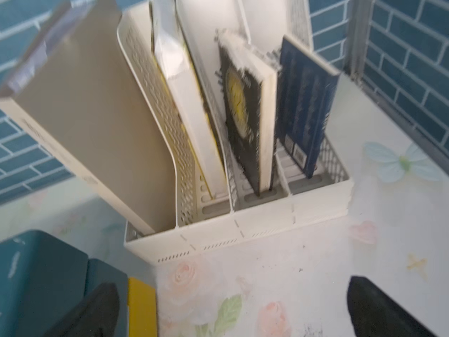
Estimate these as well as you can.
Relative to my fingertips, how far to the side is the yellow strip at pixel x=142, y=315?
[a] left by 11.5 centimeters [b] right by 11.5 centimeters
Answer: [a]
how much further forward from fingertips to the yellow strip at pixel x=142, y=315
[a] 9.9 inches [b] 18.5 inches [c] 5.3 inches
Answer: [c]
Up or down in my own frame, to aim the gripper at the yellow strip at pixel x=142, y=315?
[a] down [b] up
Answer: [a]
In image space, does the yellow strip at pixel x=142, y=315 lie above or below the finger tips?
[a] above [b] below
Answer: [b]
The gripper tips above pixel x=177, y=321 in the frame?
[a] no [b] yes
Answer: [b]
